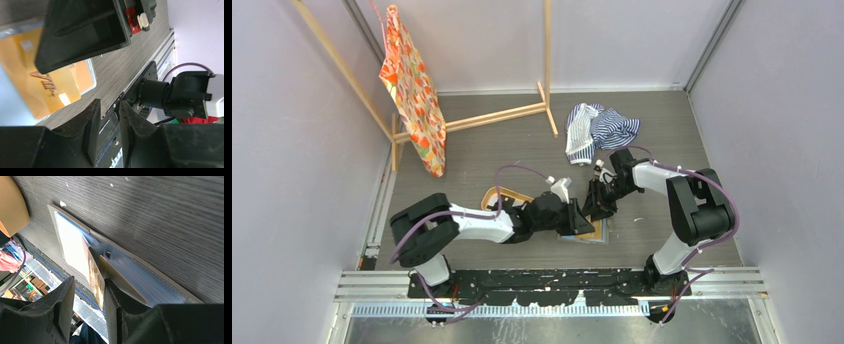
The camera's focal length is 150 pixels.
Which is in closer range of the fingertips, the card holder at x=151, y=281 or the orange card at x=96, y=275?
Answer:
the orange card
